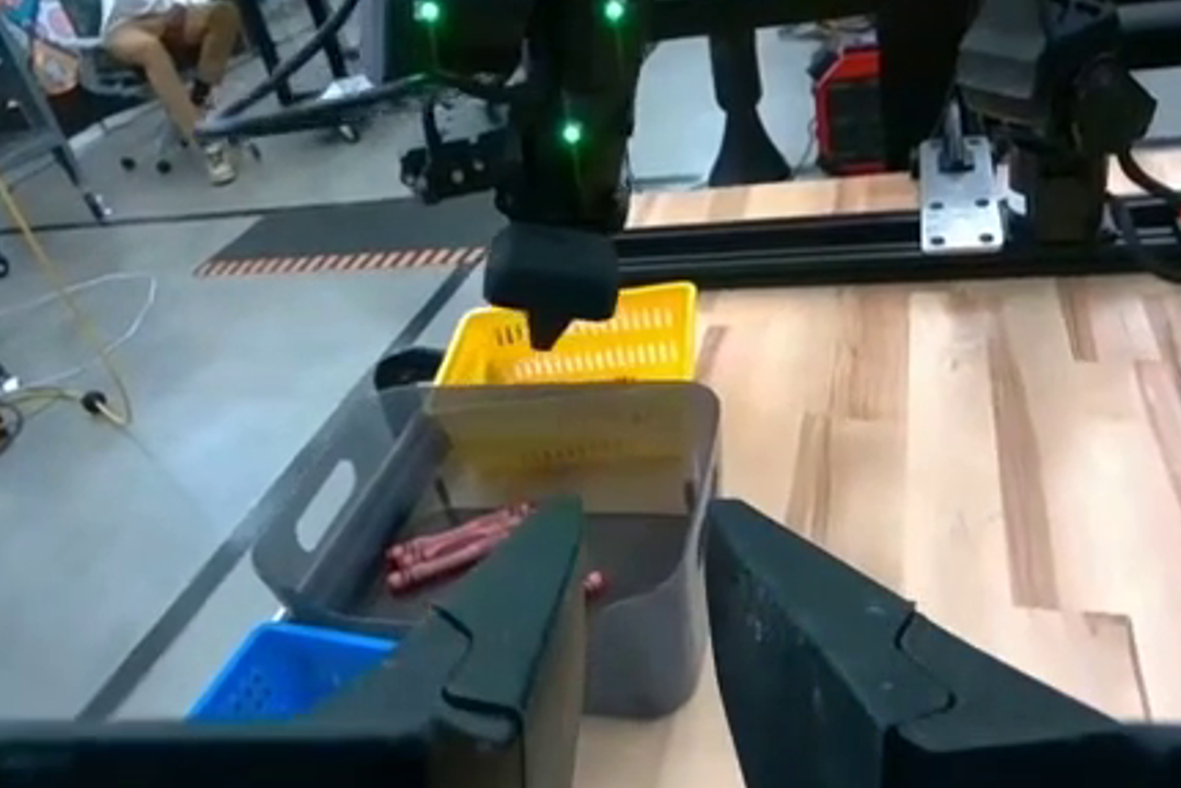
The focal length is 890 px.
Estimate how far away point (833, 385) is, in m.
0.526
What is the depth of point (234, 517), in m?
2.005
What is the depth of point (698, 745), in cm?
35.7
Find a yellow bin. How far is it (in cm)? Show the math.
Location: (633, 347)
Edge pixels: (453, 338), (694, 331)
Apparent span = √((694 − 453)² + (338 − 331)²) = 241 px
Real span ≈ 15.3 cm
Depth = focal length × real span / apparent span = 890 × 15.3 / 241 = 56.5 cm
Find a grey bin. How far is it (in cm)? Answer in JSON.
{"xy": [432, 454], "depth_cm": 51.5}
